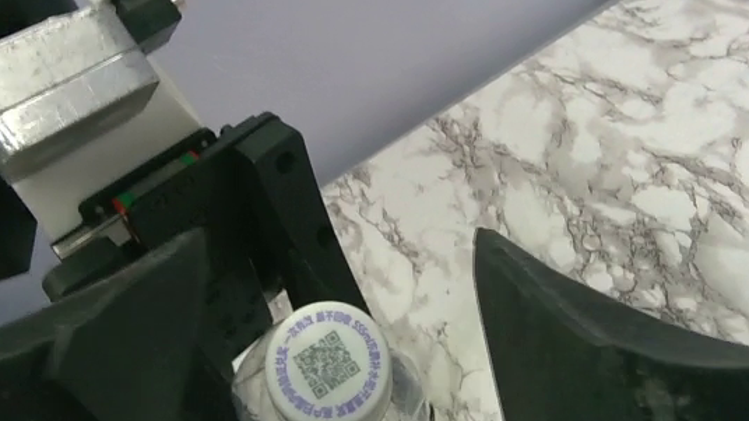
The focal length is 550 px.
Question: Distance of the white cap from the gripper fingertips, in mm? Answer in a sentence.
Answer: The white cap is located 35 millimeters from the end effector's fingertips.

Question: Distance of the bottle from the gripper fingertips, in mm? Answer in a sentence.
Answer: The bottle is located 43 millimeters from the end effector's fingertips.

